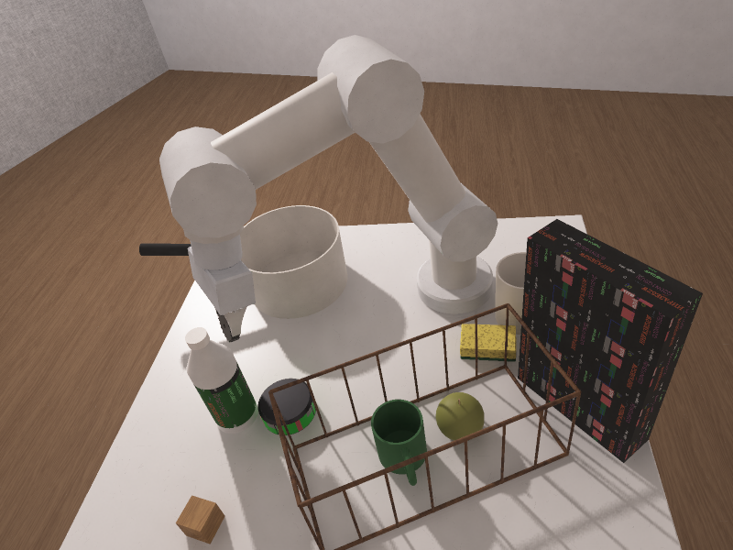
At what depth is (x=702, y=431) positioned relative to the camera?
1.50m

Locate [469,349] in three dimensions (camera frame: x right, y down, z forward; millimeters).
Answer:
(163, 118, 858)

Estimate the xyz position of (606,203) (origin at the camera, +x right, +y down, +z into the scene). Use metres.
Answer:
(1.016, -0.301, 2.305)

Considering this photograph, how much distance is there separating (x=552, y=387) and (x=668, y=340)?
0.23 meters

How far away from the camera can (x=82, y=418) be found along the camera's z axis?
184.7cm

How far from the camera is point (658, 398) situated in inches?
25.65

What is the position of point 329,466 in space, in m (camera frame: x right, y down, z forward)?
(-0.053, 0.271, 0.770)

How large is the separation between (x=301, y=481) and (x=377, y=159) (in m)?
2.28

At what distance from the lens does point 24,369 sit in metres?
2.06

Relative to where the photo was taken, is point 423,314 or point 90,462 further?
point 90,462

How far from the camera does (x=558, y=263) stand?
0.63 metres

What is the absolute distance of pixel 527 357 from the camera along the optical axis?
75.4cm

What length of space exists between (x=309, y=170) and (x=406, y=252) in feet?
6.19

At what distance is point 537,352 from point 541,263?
15.9 cm

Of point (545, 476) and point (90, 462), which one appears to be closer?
point (545, 476)

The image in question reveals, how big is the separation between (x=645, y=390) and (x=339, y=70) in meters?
0.52

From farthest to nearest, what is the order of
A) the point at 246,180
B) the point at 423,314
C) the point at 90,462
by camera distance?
the point at 90,462 → the point at 423,314 → the point at 246,180

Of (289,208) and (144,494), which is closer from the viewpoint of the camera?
(144,494)

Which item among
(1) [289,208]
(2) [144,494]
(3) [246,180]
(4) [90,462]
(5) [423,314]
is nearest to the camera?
(3) [246,180]

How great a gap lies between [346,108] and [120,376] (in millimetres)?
1675

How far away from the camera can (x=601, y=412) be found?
69.9 centimetres

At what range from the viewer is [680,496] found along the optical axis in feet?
4.54

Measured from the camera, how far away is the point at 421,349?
35.56 inches
